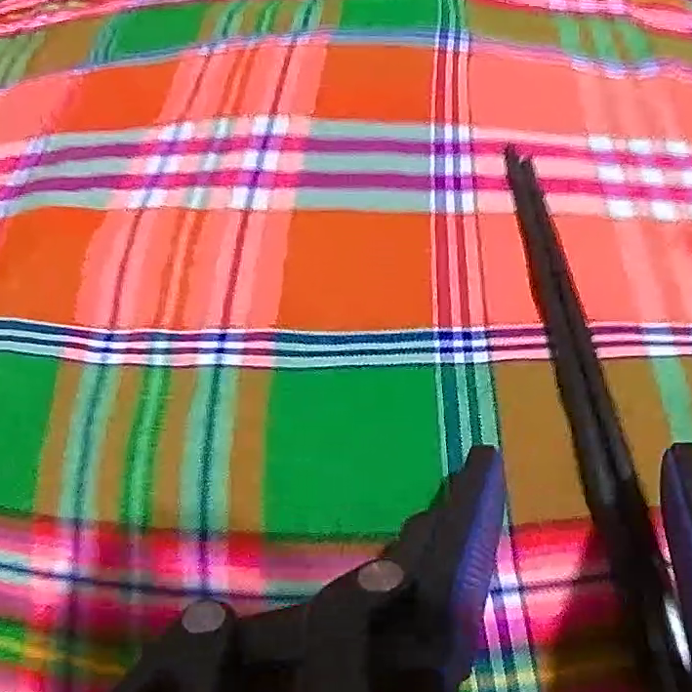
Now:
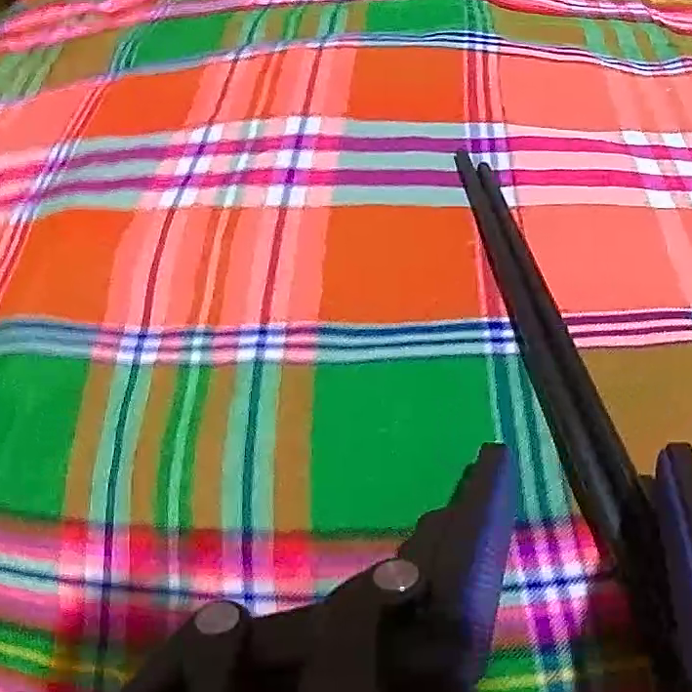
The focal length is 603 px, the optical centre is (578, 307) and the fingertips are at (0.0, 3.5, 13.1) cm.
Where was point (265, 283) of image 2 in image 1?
[227, 286]
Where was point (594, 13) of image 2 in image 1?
[572, 10]
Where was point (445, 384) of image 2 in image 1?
[395, 392]
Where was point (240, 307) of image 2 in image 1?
[203, 311]
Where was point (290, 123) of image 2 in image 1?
[258, 122]
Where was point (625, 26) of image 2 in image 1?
[602, 25]
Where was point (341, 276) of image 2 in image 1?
[300, 281]
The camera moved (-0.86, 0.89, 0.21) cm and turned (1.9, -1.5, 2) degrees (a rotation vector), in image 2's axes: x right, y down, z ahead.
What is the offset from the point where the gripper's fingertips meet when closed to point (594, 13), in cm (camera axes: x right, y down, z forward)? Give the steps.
Match in image 1: (572, 10)
Lens distortion: noticeable, but triangulation still works here
Without the rotation = (572, 10) rotated by (-1.9, 1.5, -2) degrees = (578, 35)
Disparity in y = 35 - 13 = 22 px
Pixels from centre = 35 - 307 = -272 px
Depth = (focal length * move down - pixels from centre * move ahead) / disparity = (603 * 0.89 - (-272) * 0.21) / 22 = (536.67 - (-57.12)) / 22 = 593.79 / 22 = 27.0 cm
Right of the camera ~ 0.8 cm
Down from the camera ~ -14.4 cm
From the fingertips = (right, down, depth) - fingertips = (0.8, -14.4, 27.0) - (0.0, 3.5, 13.1) = (0.8, -17.9, 13.9) cm
Between the fingers? no
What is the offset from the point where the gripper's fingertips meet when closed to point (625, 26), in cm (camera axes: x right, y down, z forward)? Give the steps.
Match in image 1: (602, 25)
Lens distortion: noticeable, but triangulation still works here
Without the rotation = (602, 25) rotated by (-1.9, 1.5, -2) degrees = (608, 48)
Disparity in y = 48 - 26 = 22 px
Pixels from centre = 48 - 307 = -259 px
Depth = (focal length * move down - pixels from centre * move ahead) / disparity = (603 * 0.89 - (-259) * 0.21) / 22 = (536.67 - (-54.39)) / 22 = 591.06 / 22 = 26.9 cm
Right of the camera ~ 2.3 cm
Down from the camera ~ -13.6 cm
From the fingertips = (right, down, depth) - fingertips = (2.3, -13.6, 26.9) - (0.0, 3.5, 13.1) = (2.3, -17.1, 13.8) cm
Between the fingers? no
